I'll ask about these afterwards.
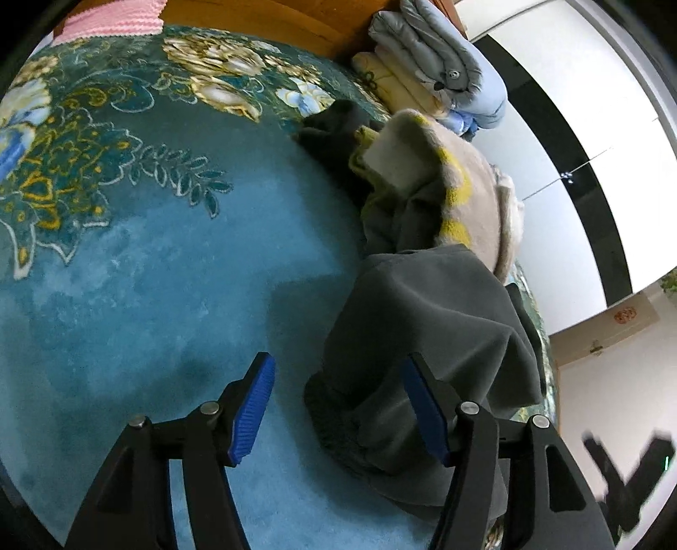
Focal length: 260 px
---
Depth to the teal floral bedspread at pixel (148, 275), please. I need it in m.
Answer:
0.133m.
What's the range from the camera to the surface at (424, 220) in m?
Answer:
0.223m.
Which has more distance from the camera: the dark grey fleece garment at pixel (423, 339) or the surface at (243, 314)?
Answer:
The surface at (243, 314).
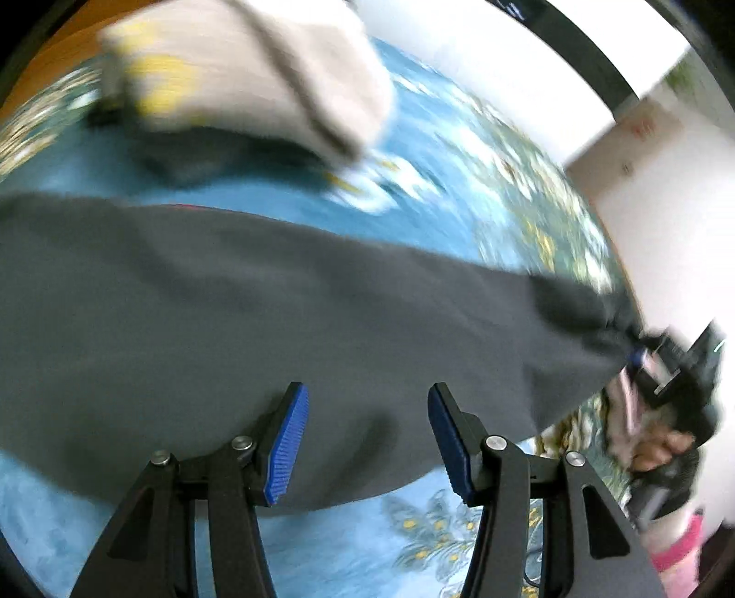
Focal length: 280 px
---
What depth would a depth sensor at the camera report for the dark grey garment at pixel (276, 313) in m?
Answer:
0.149m.
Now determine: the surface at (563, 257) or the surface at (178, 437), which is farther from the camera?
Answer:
The surface at (563, 257).
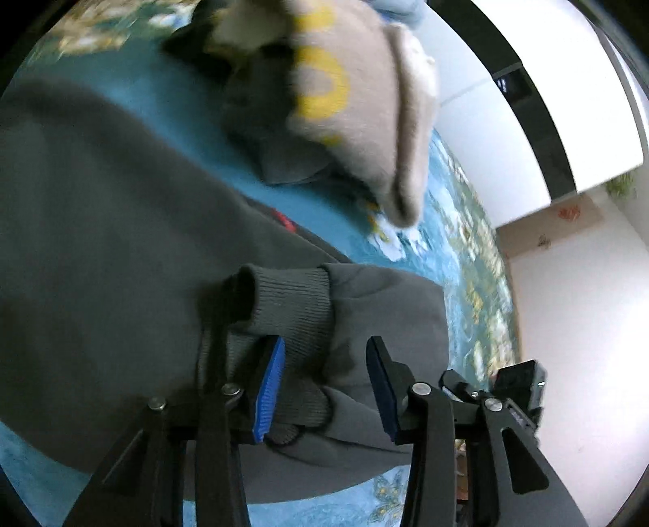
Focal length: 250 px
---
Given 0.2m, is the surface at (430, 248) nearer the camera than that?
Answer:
No.
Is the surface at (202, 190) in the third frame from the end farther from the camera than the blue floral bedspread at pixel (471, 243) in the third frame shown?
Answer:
No.
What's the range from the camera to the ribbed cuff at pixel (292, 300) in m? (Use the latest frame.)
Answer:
0.123m.
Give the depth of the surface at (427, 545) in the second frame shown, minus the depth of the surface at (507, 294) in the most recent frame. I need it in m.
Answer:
-0.807m.
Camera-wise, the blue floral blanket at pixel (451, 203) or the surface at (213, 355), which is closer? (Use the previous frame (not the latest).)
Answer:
The surface at (213, 355).
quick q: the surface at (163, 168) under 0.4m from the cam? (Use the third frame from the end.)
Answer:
Yes.
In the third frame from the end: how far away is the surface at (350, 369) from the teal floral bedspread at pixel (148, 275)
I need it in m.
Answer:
0.140m.
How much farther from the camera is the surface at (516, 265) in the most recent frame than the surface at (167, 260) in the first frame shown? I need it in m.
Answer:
2.222m.
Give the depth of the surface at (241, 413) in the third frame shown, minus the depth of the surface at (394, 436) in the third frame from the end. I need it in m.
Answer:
-0.060m.
